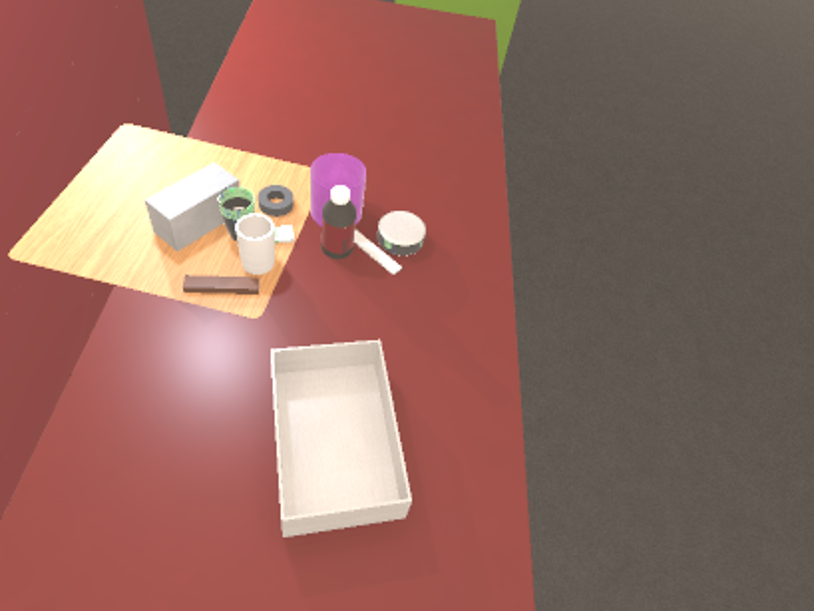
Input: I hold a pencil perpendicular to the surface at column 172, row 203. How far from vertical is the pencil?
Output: about 1 deg
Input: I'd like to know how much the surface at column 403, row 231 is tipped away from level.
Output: about 2 deg
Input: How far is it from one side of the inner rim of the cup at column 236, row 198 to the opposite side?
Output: about 54 millimeters
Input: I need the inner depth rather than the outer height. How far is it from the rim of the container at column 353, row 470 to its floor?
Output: about 60 millimeters
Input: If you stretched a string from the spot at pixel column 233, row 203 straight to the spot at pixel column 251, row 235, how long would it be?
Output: about 73 millimeters
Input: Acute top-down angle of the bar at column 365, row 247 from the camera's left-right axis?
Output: about 44 deg
